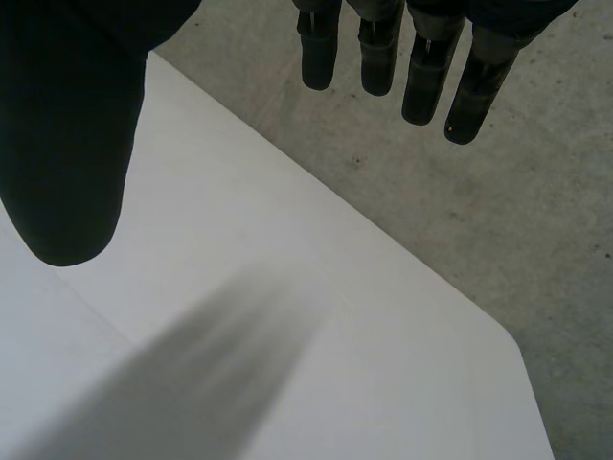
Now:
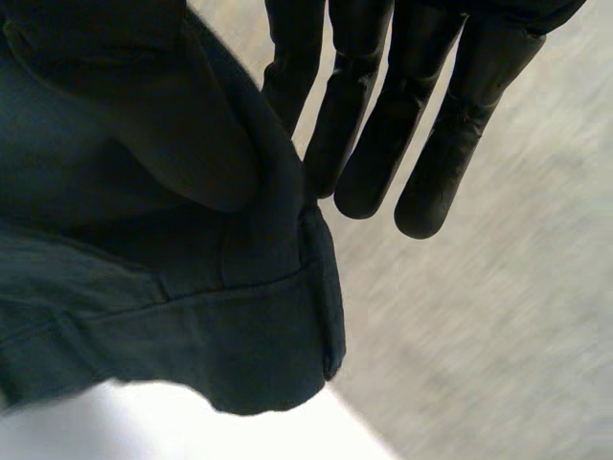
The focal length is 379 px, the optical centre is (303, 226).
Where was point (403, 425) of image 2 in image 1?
[432, 235]
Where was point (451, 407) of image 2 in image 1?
[478, 211]
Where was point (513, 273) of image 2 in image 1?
[548, 63]
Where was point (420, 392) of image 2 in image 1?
[448, 201]
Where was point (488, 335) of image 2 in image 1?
[517, 134]
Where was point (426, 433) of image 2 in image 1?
[454, 238]
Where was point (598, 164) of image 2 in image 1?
out of view
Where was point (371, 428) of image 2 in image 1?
[401, 242]
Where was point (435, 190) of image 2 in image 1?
moved
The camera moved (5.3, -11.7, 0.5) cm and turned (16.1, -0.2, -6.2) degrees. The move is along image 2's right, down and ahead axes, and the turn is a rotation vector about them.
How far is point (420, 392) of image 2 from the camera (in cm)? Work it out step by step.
Same point in image 1: (448, 201)
Lens distortion: small
Without the rotation = (448, 201) rotated by (-16.1, 0.2, 6.2) degrees = (450, 325)
Parallax in y = 325 − 392 = -67 px
Pixels from centre = 325 − 226 = 99 px
Depth = (focal length × move down − pixels from centre × move ahead) ÷ parallax = (379 × (-11.7) − 99 × 0.5) ÷ (-67) = (-4434.3 − 49.5) ÷ (-67) = -4483.8 ÷ (-67) = 66.9 cm
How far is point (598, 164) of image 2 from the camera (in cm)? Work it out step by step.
Same point in image 1: out of view, so can't triangulate
Depth by eye ≈ 57.0 cm
